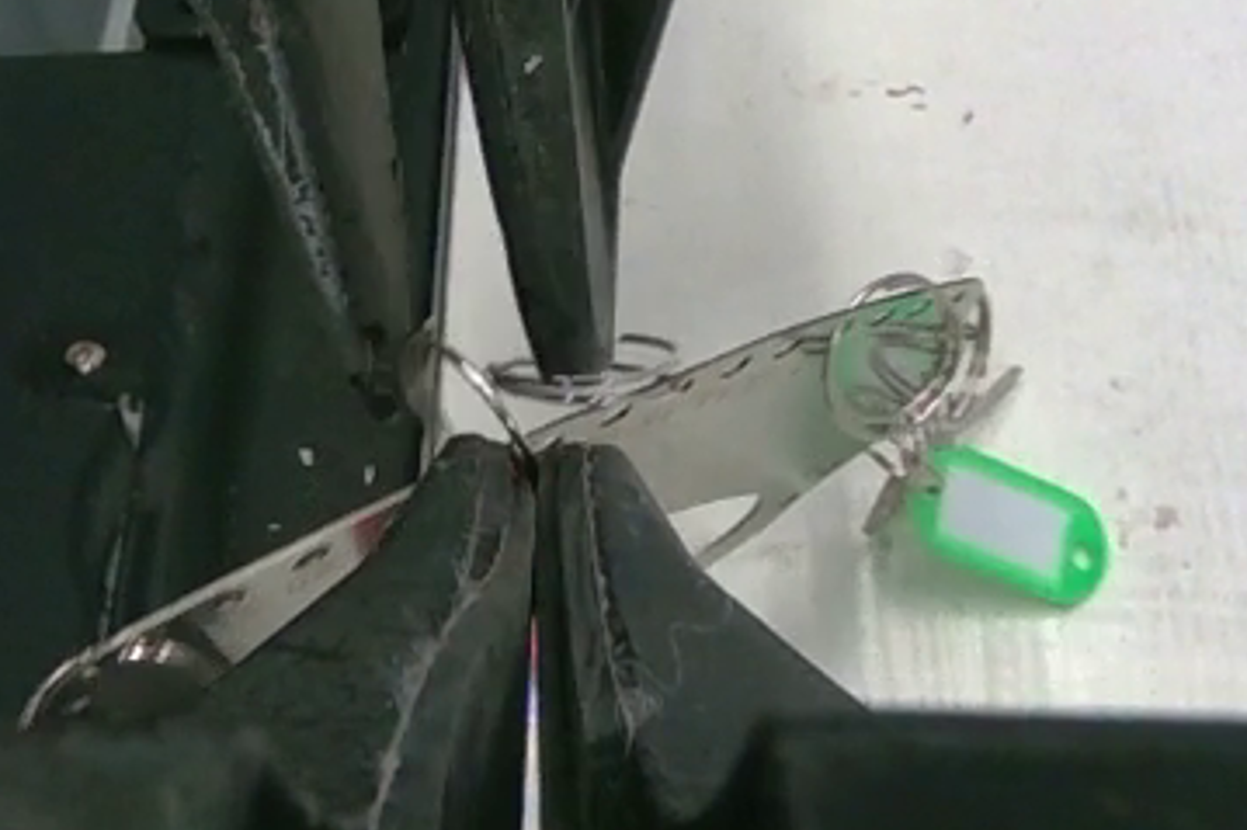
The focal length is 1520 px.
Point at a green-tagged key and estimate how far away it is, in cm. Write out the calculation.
Location: (998, 519)
Endpoints: (912, 483), (1106, 569)
Size in the image = √((1106 − 912)² + (569 − 483)²) = 212 px
Actual size ≈ 4.1 cm
Distance from the camera = focal length × actual size / size in the image = 1520 × 4.1 / 212 = 29.4 cm
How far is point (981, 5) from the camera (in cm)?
37.5
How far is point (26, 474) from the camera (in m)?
0.33
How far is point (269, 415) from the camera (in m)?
0.34
